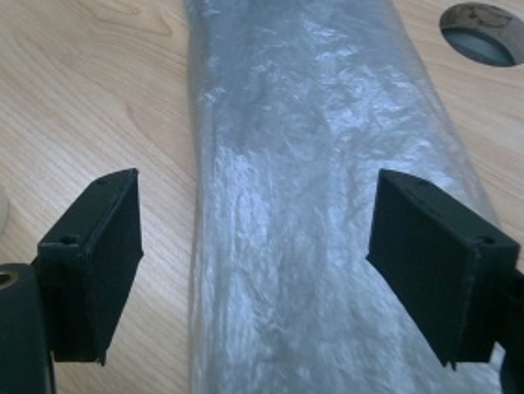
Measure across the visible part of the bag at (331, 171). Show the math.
Actual size ≈ 11.7 cm
Endpoints: (201, 176), (473, 167)
Size in the image = sqrt((473 - 201)^2 + (176 - 167)^2) = 272 px
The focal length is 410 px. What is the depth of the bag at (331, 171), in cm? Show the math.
Distance from the camera = focal length * actual size / size in the image = 410 * 11.7 / 272 = 17.6 cm
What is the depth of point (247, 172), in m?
0.168
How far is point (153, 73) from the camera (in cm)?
19.7
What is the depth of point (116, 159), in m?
0.172
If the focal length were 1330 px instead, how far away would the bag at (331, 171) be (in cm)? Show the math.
Distance from the camera = focal length * actual size / size in the image = 1330 * 11.7 / 272 = 57.2 cm
